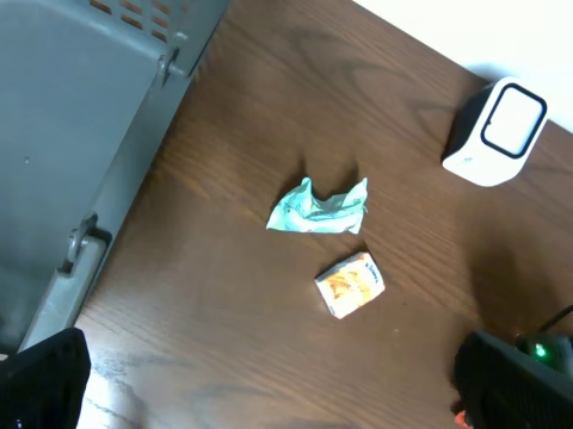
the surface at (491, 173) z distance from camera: 53 cm
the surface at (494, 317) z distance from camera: 56 cm
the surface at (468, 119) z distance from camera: 54 cm
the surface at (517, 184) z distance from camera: 60 cm
